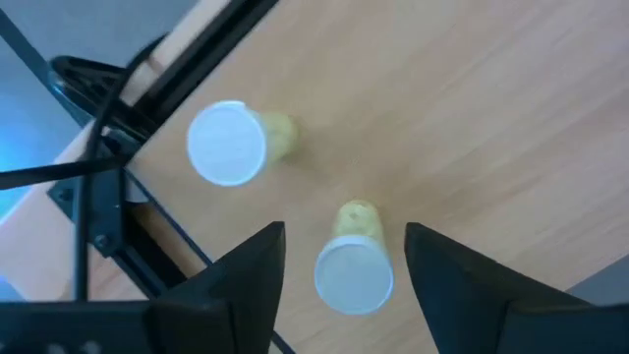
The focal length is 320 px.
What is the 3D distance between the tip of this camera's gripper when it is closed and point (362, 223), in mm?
17

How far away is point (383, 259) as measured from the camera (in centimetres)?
10.0

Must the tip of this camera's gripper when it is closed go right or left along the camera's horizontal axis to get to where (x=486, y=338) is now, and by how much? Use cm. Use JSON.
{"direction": "right", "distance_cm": 2.4}

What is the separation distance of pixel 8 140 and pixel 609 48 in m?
1.702

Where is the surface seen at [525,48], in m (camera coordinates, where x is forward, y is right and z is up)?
(0.137, 0.091, 0.057)

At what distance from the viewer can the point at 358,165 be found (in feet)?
0.519

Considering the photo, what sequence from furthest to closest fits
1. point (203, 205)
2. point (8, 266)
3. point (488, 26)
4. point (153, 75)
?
point (8, 266)
point (153, 75)
point (203, 205)
point (488, 26)

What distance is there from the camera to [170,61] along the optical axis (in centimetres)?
20.0

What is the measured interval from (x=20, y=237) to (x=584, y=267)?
386 millimetres

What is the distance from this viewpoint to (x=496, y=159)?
0.148 metres

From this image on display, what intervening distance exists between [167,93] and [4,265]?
8.80 inches

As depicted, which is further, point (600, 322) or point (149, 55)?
point (149, 55)

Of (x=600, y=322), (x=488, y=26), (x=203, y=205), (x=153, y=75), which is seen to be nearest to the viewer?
(x=600, y=322)

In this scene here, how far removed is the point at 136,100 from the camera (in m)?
0.196

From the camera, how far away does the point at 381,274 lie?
101 mm

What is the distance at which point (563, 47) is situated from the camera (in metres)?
0.135

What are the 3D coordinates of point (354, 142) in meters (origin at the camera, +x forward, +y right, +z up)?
(0.156, 0.018, 0.018)

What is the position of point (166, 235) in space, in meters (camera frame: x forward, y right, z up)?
(0.234, -0.112, -0.041)

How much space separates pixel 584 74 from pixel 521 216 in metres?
0.068

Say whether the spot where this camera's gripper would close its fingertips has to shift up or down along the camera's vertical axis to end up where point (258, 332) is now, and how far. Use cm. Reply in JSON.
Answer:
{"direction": "down", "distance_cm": 1.7}

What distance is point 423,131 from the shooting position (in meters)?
0.150

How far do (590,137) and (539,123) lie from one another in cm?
2.3

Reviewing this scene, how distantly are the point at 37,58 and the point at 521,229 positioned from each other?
5.025 ft

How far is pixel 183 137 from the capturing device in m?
0.169

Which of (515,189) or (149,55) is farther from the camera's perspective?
(149,55)

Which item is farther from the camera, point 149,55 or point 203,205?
point 149,55

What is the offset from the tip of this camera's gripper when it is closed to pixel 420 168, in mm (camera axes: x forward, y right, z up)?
(45, 40, 25)
